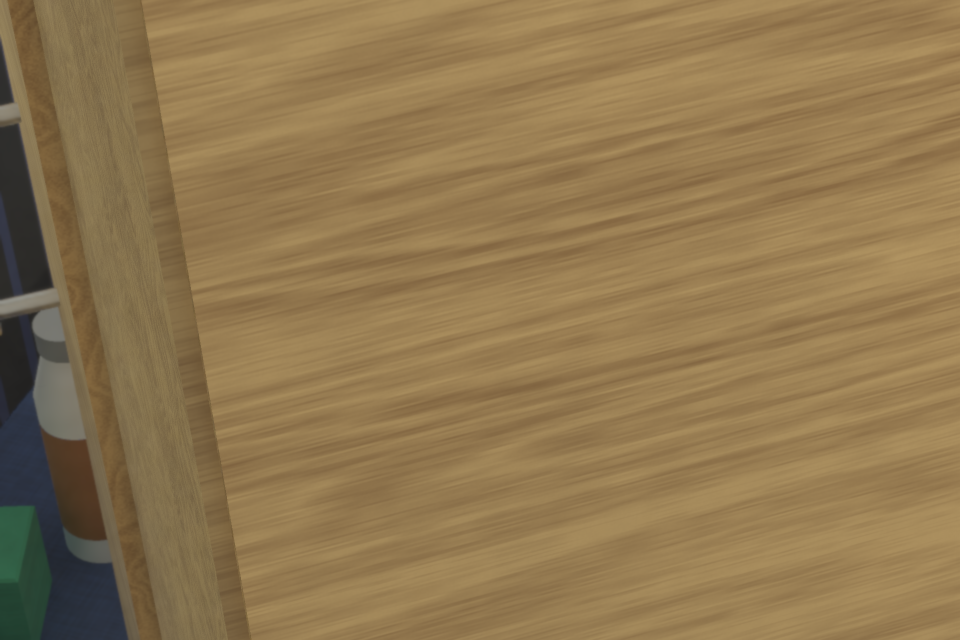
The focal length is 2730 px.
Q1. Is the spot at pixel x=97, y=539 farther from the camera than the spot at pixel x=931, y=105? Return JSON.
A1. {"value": true}

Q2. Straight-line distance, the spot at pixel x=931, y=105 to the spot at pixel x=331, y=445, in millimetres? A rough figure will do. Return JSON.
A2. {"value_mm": 178}

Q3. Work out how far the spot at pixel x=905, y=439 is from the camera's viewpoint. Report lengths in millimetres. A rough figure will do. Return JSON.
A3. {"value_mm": 771}

